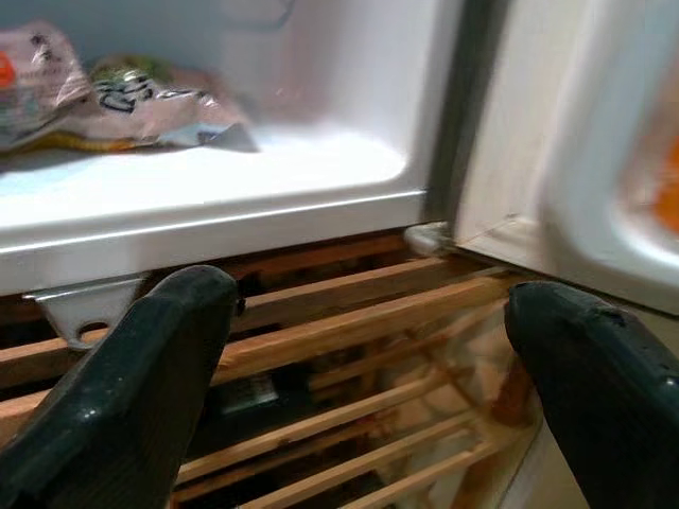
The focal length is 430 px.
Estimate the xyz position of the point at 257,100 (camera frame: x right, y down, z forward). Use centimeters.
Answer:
(-7.1, -13.2, 37.5)

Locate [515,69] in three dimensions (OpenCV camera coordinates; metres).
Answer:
(0.074, -0.076, 0.179)

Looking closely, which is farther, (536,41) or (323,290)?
(323,290)

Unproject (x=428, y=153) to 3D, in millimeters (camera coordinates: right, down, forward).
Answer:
(52, -57, 249)

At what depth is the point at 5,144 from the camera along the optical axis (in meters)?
0.224

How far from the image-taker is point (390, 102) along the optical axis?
251 millimetres

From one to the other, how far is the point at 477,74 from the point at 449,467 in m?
0.332

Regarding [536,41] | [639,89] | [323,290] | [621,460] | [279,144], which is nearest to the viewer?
[621,460]

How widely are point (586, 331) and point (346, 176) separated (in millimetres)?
209

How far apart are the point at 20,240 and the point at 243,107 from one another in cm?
22.1

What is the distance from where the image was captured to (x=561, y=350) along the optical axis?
0.256 feet

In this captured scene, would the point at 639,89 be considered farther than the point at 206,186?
No

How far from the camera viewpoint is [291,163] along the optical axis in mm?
283

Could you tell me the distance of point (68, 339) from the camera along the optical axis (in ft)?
0.617

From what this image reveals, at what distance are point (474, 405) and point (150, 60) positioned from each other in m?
0.410

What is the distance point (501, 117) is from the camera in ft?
0.621

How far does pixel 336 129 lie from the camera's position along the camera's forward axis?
12.12 inches

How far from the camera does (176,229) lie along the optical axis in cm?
21.1

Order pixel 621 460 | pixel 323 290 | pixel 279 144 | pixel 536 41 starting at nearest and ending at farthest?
1. pixel 621 460
2. pixel 536 41
3. pixel 323 290
4. pixel 279 144

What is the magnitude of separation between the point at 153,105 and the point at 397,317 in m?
0.197

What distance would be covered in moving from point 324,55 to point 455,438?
361 millimetres

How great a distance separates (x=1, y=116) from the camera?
0.217m
